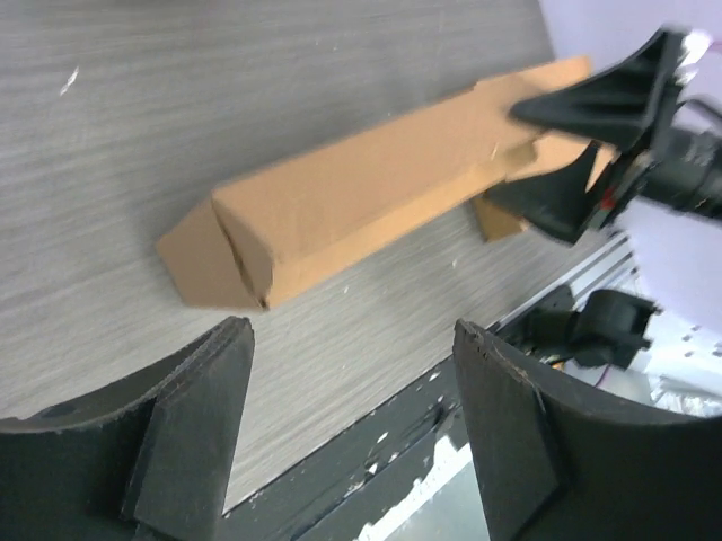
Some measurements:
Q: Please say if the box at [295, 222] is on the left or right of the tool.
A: left
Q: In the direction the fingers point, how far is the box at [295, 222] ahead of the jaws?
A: 80 millimeters
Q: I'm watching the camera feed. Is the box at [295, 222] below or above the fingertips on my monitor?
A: above
